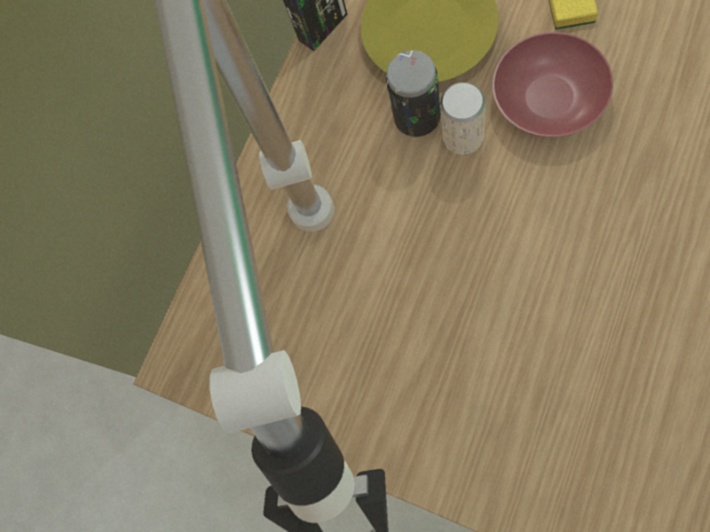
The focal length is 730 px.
closer to camera: the can located at x=462, y=118 or the plate located at x=430, y=32? -> can
What depth would a depth sensor at the camera report for the bowl located at x=553, y=84, in inches? -> 47.3
I want to know how far the plate located at x=430, y=32 is from the bowl located at x=553, y=84. Answer in inches. -> 9.0
The jar located at x=414, y=93 and point x=230, y=382: which one is nearer to the camera? -> point x=230, y=382
What's the depth to point x=477, y=105, in inches? -> 42.5
How long would a straight line from the jar located at x=414, y=93 to the can located at x=462, y=118 be, in inches? -> 3.2
